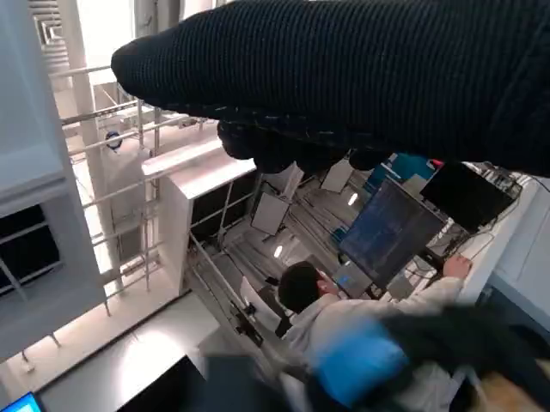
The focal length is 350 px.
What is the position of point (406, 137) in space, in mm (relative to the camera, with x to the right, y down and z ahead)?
(24, -12, 62)

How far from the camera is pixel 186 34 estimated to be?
2.92 inches

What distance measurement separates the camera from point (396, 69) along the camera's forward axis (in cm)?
5.7

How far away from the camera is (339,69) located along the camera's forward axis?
0.200 ft

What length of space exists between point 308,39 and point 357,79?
0.038 feet

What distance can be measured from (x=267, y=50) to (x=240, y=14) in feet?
0.036

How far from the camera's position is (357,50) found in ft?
0.194

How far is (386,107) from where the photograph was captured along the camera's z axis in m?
0.060

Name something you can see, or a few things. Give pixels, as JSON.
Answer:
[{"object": "person", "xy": [345, 310]}]

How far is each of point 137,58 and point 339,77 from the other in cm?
5.0

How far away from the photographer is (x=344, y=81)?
0.202 ft

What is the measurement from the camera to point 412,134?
6.1cm

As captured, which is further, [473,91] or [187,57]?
[187,57]

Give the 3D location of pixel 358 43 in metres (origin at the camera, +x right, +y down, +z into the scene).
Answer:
(0.014, -0.028, 0.059)

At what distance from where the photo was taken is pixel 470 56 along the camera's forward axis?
0.052 metres
